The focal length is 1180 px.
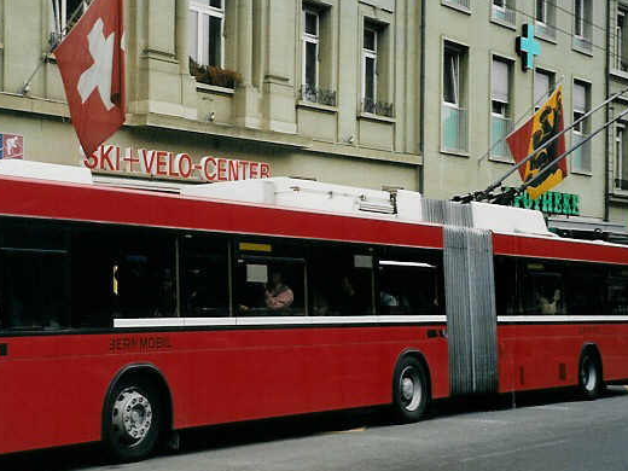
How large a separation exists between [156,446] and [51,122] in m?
7.85

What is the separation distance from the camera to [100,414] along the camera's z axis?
37.7 feet

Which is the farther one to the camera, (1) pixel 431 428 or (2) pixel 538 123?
(2) pixel 538 123

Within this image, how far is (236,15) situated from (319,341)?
10.3 meters

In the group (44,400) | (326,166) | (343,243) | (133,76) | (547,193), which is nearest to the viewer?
(44,400)

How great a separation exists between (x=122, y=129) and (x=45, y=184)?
937cm

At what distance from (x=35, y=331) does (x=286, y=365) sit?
4.09m

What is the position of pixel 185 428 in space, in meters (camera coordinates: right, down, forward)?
(-1.37, 2.06, 12.60)

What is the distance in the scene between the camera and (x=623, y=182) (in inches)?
1457

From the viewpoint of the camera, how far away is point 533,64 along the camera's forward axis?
3369 centimetres

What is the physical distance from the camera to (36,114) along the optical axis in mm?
18682

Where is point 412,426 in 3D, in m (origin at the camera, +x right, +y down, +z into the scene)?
(1.30, 2.54, 15.90)

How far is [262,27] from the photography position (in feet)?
76.9

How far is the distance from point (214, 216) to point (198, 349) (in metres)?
1.51

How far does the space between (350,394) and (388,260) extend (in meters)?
1.99

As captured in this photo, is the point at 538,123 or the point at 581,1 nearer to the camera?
the point at 538,123

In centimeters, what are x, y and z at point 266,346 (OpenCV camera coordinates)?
(-56, 129, 1384)

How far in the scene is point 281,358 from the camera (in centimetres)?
1407

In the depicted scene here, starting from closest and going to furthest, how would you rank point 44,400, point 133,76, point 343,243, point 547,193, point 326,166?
point 44,400
point 343,243
point 133,76
point 326,166
point 547,193

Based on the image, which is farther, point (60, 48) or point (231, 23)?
point (231, 23)

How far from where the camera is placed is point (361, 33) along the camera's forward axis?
26684 mm

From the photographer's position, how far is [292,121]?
24341 millimetres

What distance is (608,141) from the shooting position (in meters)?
36.6
